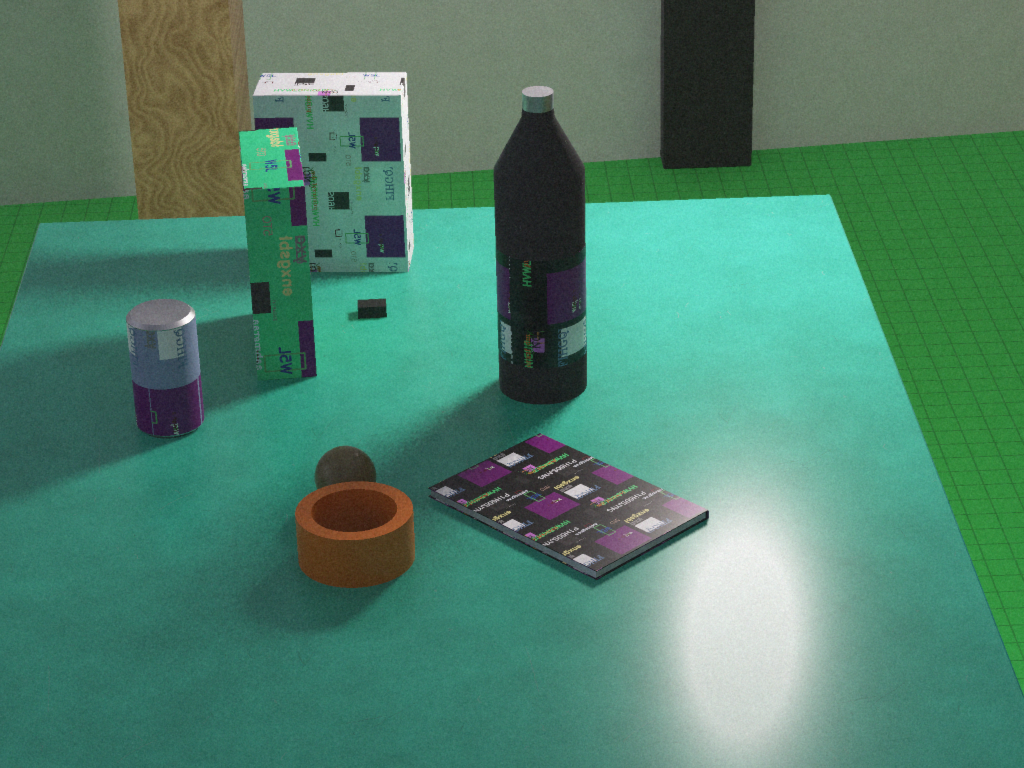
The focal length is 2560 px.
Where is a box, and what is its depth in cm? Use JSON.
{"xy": [348, 164], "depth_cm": 275.0}
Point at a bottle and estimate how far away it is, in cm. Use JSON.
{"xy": [540, 258], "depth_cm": 244.8}
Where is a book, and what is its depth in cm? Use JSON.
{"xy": [568, 505], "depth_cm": 232.2}
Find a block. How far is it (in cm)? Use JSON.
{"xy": [372, 308], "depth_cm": 269.9}
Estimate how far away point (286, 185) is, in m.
2.493
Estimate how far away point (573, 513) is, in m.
2.309
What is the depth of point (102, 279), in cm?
280.7
